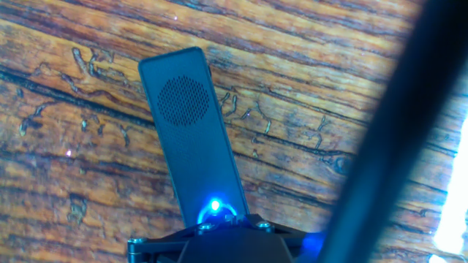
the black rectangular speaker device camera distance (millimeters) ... 293
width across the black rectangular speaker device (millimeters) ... 58
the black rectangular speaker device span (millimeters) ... 138
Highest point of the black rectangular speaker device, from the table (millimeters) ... 59
